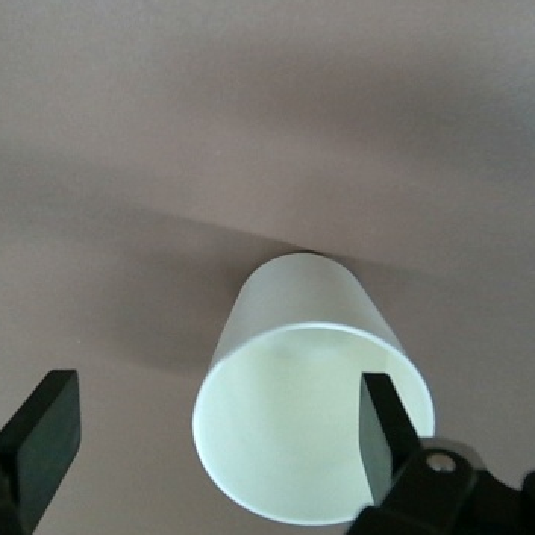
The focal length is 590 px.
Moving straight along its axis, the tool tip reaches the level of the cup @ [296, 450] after 4.8 cm.
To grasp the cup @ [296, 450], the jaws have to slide right.
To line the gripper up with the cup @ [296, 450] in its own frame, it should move 2.5 cm to the right and 3.8 cm down.
